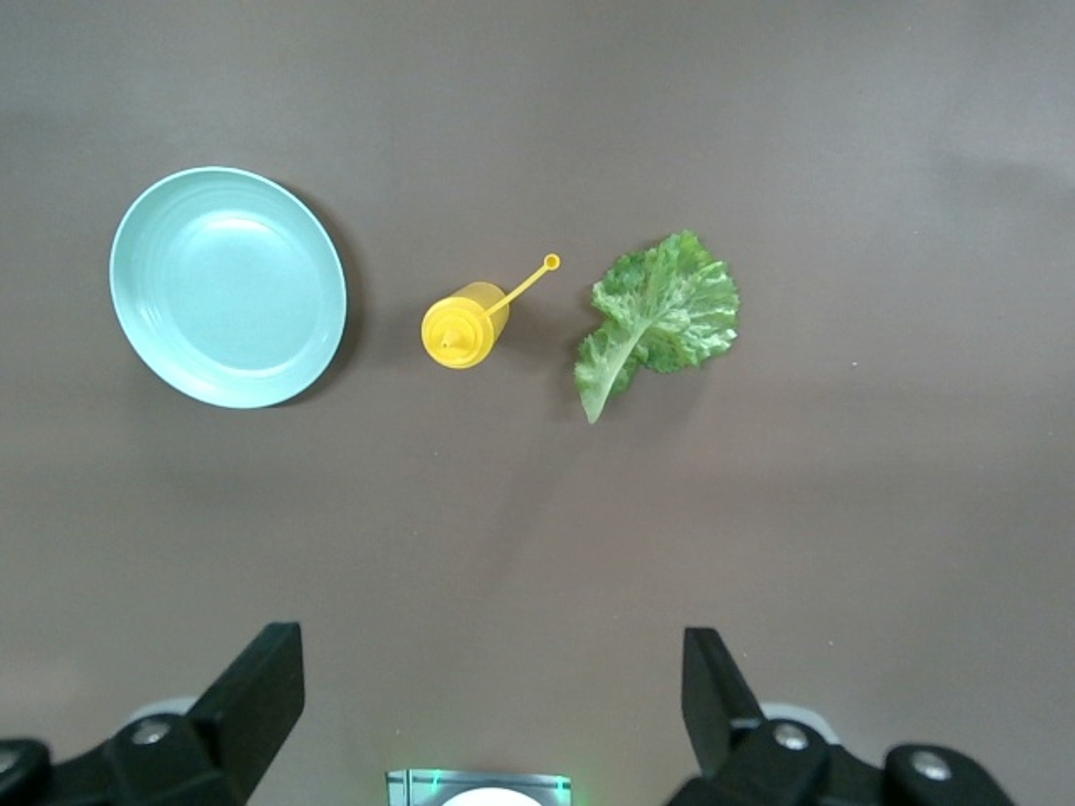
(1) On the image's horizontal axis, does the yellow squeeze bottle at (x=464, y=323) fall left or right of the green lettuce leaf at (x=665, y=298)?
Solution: left
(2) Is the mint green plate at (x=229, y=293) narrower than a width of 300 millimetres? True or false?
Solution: true
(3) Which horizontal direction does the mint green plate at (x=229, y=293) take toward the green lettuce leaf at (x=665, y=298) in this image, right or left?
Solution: right
